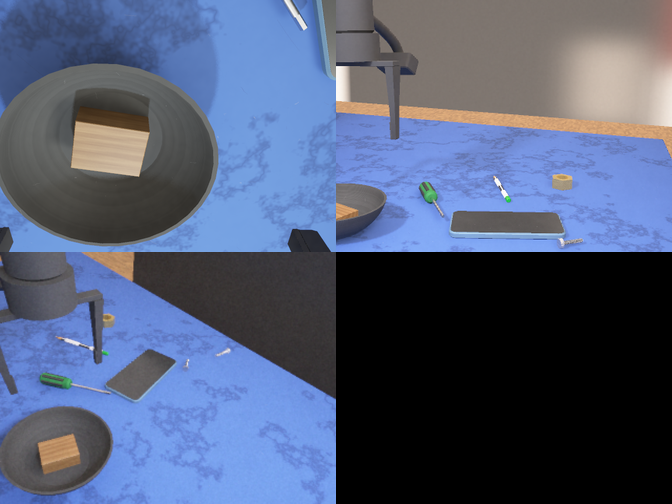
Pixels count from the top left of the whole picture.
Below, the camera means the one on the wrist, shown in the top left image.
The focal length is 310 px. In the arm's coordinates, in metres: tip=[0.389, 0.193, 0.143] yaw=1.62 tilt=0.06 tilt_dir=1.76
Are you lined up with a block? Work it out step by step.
Block: pixel (109, 141)
Spot straight below the gripper: (141, 98)
Offset right in the image ≈ -0.021 m
Offset up in the image ≈ -0.020 m
Image right, in the arm's axes = (cos(yaw), sin(yaw)) = (cos(1.62), sin(1.62)) = (-0.049, 0.999)
Image up, in the arm's axes = (-sin(yaw), cos(yaw)) = (-0.999, -0.049)
Move = offset right · image right + offset up · image up = -0.021 · (-0.049, 0.999) + (-0.020) · (-0.999, -0.049) = (0.021, -0.020) m
New position = tip + move = (0.389, 0.193) + (0.021, -0.020) = (0.410, 0.173) m
Distance to move = √(0.021² + (-0.020)²) = 0.029 m
Lined up (within 0.02 m)? 0.029 ≥ 0.02, so no
